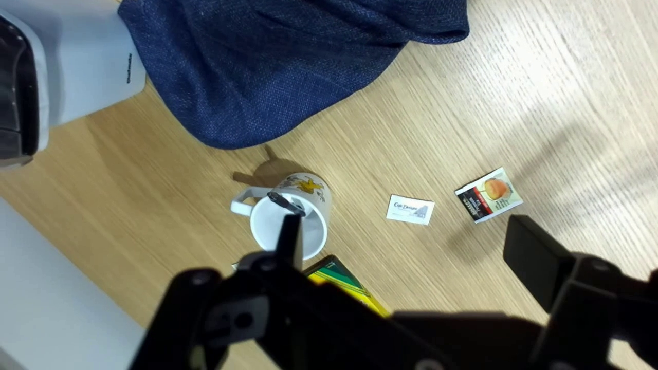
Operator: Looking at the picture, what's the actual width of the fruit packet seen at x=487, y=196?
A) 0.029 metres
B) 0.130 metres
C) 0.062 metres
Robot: C)
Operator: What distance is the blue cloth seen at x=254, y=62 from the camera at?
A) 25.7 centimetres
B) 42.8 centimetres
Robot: B)
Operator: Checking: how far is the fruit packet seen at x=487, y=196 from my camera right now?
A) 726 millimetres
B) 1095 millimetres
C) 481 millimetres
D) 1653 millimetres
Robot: C)
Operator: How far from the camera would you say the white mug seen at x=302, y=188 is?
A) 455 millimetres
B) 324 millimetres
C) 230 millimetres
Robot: A)
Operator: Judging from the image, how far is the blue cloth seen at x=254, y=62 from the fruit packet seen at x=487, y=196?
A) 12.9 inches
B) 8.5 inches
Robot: A)
